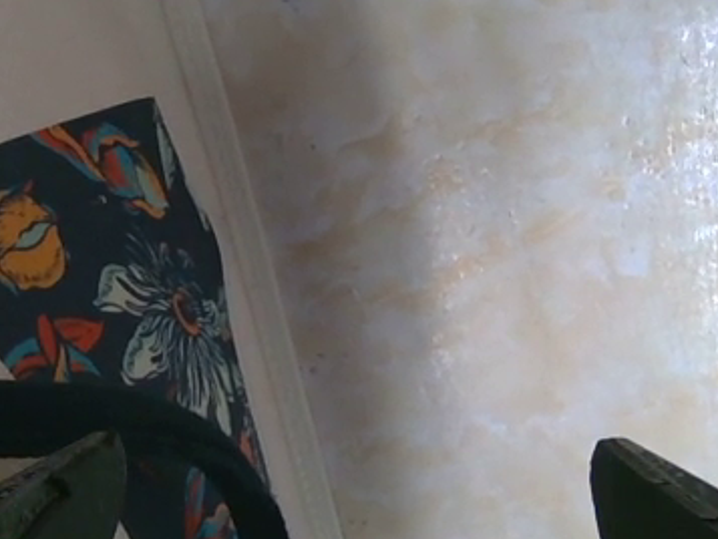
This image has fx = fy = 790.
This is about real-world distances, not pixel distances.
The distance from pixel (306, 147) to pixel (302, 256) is 4.3 centimeters.
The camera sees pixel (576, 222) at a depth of 28.6 centimeters.
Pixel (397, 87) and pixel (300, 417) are 14.3 centimeters apart.
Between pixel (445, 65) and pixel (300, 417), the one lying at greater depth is pixel (300, 417).
